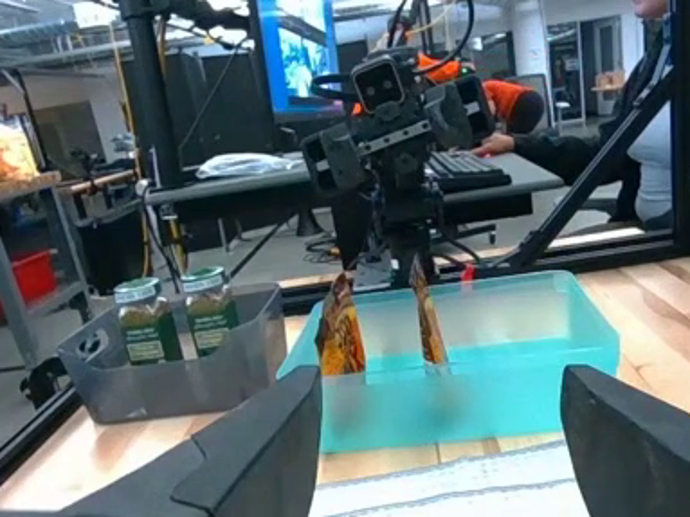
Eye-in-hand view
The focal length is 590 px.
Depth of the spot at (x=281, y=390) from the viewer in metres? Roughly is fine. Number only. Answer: 0.09
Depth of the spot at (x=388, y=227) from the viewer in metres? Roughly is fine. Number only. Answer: 0.73
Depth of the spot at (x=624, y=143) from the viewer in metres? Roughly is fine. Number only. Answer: 0.70
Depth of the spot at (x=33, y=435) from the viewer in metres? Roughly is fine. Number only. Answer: 0.55
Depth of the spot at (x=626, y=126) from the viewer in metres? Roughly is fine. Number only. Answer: 0.70
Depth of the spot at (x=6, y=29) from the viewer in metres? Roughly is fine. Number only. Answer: 5.06
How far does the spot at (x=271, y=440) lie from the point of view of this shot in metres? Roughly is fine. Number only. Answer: 0.08
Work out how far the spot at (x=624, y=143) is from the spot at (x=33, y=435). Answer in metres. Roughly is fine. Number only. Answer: 0.71
